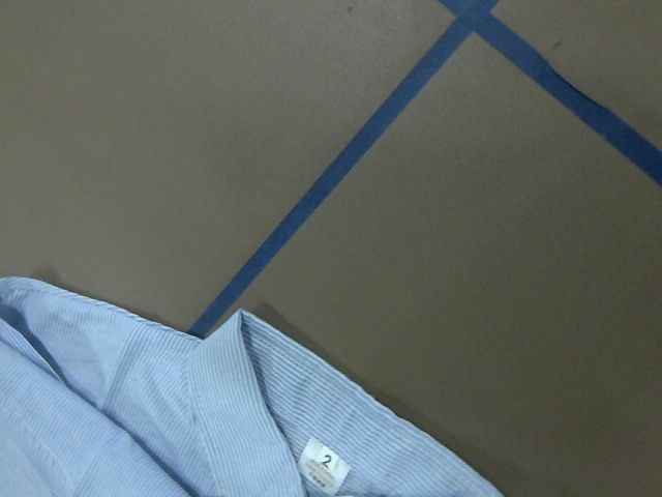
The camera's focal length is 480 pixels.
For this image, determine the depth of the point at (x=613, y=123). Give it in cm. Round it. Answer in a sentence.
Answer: From the lens, the point at (x=613, y=123) is about 20 cm away.
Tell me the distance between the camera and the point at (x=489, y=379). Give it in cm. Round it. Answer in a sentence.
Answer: Relative to the camera, the point at (x=489, y=379) sits at a depth of 22 cm.
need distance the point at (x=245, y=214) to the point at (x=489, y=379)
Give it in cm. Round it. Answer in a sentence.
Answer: The point at (x=245, y=214) and the point at (x=489, y=379) sit about 15 cm from each other.
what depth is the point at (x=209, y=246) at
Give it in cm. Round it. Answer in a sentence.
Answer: The camera is separated from the point at (x=209, y=246) by 27 cm.
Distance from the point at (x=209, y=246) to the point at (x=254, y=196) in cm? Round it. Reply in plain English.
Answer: Straight-line distance, the point at (x=254, y=196) to the point at (x=209, y=246): 4 cm.
